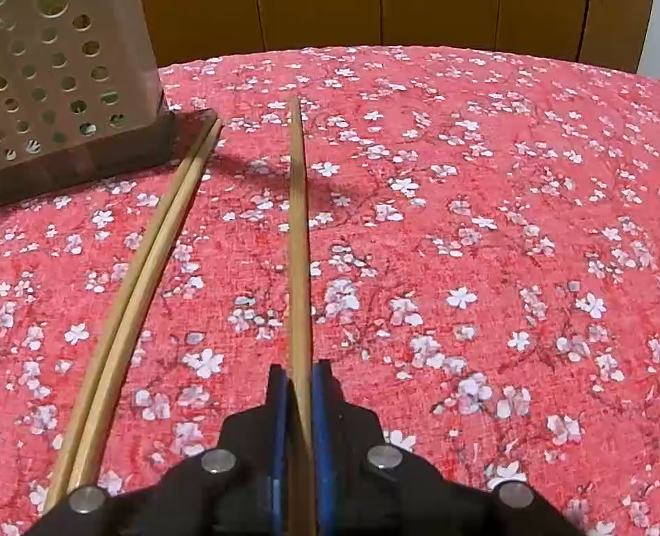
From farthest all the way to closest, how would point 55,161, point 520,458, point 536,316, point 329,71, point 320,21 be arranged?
point 320,21
point 329,71
point 55,161
point 536,316
point 520,458

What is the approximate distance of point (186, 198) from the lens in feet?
0.609

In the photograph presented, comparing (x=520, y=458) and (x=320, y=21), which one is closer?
(x=520, y=458)

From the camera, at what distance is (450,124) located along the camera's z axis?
0.751 feet

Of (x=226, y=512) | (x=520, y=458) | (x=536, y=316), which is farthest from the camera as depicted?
(x=536, y=316)

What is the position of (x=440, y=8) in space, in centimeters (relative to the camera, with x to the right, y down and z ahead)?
(37.1, -83.3, 115.8)

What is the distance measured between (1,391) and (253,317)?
107mm

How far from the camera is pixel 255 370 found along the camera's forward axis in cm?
13.3

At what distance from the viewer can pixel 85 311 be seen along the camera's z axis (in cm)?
14.9

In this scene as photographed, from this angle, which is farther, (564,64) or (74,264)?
(564,64)

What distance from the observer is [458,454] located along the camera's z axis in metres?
0.113

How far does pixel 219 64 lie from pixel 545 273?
0.890 ft

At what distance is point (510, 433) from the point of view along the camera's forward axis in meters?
0.115

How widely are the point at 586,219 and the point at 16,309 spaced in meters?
0.265

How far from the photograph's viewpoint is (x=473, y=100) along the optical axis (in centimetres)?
25.0

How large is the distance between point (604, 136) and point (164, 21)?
126.8 centimetres

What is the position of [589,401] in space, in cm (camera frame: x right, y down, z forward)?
(8.8, 4.4, 11.9)

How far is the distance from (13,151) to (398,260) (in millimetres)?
211

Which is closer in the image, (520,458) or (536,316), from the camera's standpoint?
(520,458)

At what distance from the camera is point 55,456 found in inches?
4.33

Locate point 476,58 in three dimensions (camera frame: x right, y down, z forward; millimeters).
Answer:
(120, -168, 299)

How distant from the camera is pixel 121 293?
6.04 inches

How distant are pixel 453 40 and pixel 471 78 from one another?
47.66 inches
